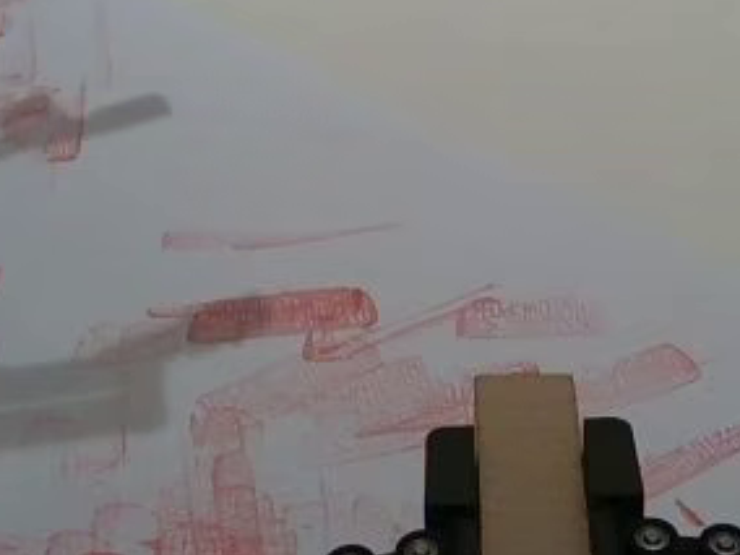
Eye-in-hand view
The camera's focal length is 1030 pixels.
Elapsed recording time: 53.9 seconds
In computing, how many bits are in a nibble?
Four bits

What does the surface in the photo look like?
It is a pale, whitish surface covered in red smears and marks.

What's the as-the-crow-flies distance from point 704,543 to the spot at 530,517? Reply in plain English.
Measured in 3D, the distance from point 704,543 to the spot at 530,517 is 27 millimetres.

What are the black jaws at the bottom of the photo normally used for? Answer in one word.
Gripping

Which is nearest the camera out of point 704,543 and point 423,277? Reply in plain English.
Of point 704,543 and point 423,277, the camera is closer to point 704,543.

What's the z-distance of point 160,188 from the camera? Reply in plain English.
Point 160,188 has a depth from the camera of 264 millimetres.

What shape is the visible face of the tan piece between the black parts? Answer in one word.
Rectangular

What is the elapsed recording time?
The elapsed recording time is 53.9 seconds.

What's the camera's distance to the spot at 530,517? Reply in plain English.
In camera coordinates, the spot at 530,517 has a depth of 159 millimetres.

